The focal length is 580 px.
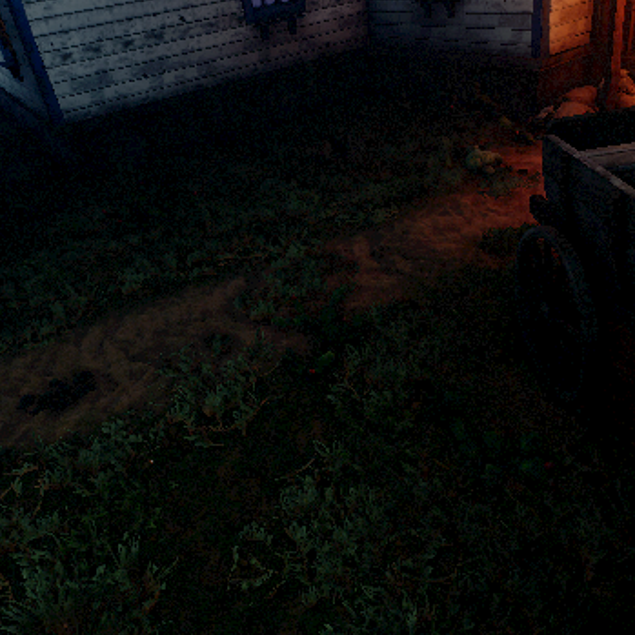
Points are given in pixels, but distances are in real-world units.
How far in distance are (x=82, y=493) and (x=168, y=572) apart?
3.21 ft

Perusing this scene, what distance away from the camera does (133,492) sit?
3745 mm

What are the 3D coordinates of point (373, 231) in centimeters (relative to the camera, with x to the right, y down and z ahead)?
(64, -98, 648)

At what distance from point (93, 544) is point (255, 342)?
1944 millimetres

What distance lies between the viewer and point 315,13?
10.2m

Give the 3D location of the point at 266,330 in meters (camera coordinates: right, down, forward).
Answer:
(-0.45, 0.10, 5.17)

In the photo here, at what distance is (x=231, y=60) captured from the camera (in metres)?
9.73

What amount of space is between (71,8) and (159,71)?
148cm

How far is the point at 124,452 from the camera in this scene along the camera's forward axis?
4.12 metres

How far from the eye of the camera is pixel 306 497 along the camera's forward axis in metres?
3.53

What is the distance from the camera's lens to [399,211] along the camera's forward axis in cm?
680

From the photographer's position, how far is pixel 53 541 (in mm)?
3612

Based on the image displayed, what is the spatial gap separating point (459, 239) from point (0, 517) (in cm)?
461

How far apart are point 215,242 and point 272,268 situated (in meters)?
0.95

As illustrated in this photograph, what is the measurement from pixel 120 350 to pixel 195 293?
966 mm

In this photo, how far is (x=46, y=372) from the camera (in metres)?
5.16

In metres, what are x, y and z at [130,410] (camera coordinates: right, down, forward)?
(-1.43, 0.69, 4.54)

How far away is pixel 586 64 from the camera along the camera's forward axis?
8906 mm
